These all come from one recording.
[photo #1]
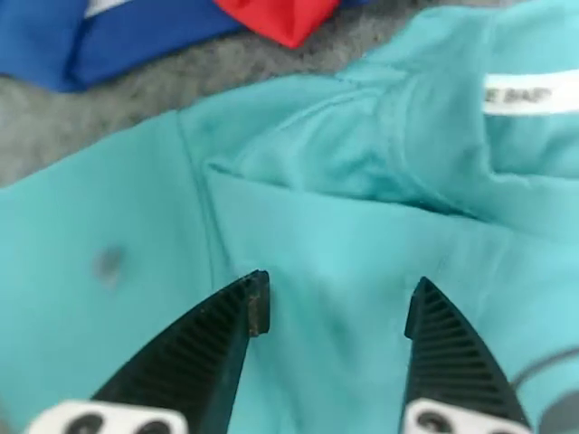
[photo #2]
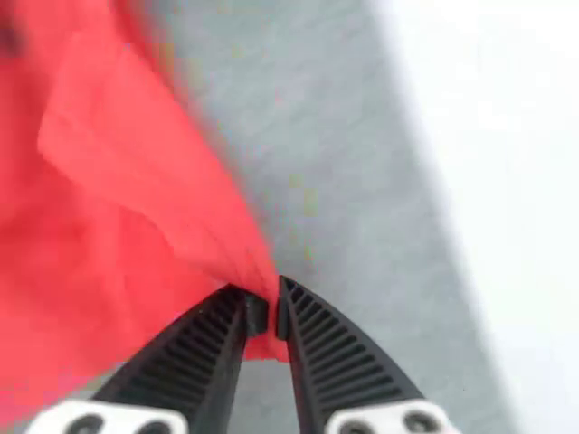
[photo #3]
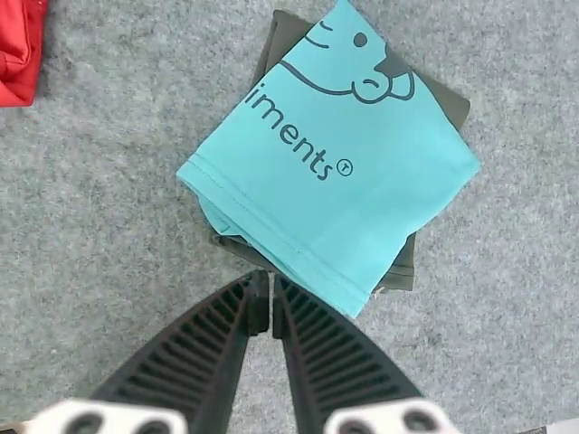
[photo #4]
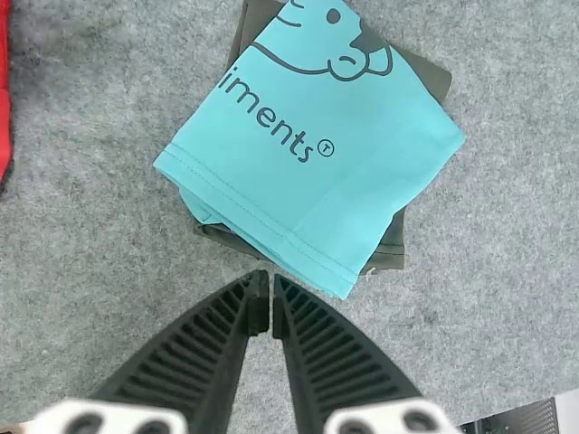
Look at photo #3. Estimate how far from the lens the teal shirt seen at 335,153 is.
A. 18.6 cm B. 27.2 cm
B

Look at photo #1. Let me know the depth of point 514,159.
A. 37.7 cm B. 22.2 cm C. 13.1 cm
C

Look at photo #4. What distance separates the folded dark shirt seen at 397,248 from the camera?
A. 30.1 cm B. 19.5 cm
A

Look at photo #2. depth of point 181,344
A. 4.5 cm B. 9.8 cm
B

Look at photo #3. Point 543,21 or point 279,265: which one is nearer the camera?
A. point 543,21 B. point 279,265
B

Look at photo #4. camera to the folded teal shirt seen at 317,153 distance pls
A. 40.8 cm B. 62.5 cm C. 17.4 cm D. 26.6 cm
D

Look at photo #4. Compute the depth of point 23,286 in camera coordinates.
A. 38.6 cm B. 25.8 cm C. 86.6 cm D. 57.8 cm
B

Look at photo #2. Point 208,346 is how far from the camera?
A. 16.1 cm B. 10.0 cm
B

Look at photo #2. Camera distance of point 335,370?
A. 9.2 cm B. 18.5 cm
A

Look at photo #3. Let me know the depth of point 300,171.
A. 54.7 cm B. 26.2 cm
B

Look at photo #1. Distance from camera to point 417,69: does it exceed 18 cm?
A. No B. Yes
A

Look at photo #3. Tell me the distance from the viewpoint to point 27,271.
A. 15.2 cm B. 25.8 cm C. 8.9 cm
B

